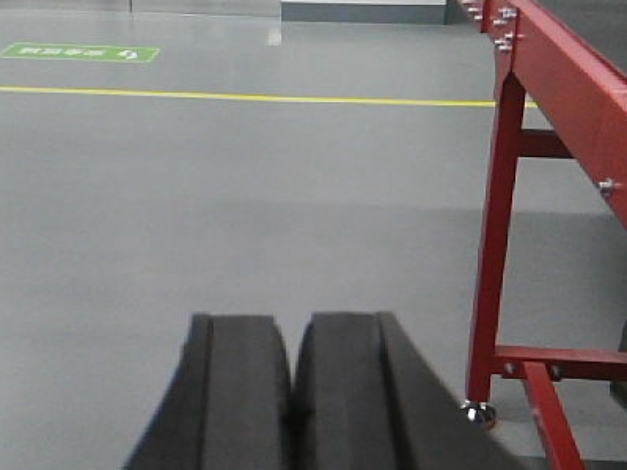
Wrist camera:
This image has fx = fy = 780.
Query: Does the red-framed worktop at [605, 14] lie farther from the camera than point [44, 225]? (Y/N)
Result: N.
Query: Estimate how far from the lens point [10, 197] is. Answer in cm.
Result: About 221.6cm from the camera.
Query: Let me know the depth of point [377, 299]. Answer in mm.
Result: That's 1815mm.
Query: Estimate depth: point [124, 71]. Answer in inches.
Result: Its depth is about 132.5in.
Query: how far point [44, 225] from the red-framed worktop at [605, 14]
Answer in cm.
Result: About 149.9cm apart.
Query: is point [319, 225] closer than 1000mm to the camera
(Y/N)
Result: N.
